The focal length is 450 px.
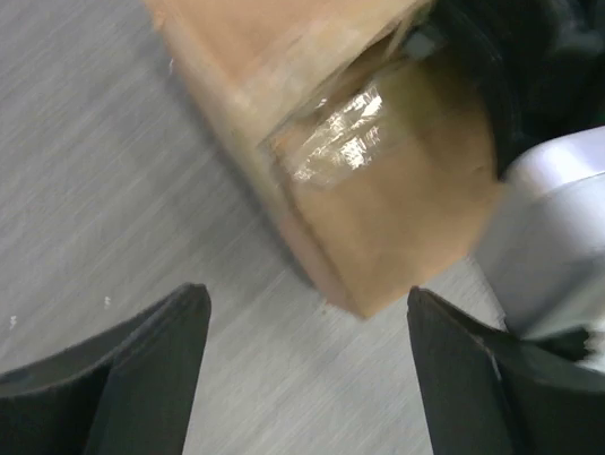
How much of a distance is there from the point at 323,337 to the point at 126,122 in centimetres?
18.4

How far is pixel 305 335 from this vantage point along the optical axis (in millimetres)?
287

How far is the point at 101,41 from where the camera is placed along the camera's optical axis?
0.914ft

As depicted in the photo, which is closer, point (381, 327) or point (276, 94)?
point (276, 94)

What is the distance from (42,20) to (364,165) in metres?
0.229

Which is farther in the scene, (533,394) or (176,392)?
(176,392)

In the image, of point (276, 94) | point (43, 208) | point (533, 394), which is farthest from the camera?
point (43, 208)

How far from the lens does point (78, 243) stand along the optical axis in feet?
0.902

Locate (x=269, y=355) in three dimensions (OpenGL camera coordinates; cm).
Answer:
(-2.1, -8.3, -28.4)

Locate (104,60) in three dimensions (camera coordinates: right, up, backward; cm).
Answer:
(-12.2, 10.3, -27.9)

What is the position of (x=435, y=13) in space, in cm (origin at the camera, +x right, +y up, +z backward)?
(5.0, 8.0, -16.6)

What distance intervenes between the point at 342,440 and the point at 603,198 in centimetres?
26.0

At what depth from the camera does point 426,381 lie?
0.409ft

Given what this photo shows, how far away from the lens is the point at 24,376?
7.4 cm

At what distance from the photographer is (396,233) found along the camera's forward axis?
19.0cm

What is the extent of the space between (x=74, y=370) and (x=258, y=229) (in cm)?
20.9

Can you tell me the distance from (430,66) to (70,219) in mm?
224

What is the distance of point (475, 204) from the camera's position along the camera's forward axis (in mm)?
193

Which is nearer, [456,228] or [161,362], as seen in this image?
[161,362]

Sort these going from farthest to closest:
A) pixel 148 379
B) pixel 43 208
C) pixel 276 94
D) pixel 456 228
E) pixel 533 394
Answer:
pixel 43 208 > pixel 456 228 > pixel 276 94 > pixel 148 379 > pixel 533 394

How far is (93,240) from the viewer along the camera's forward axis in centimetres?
27.6

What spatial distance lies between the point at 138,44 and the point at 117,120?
0.049m

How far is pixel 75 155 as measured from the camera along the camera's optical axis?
276mm
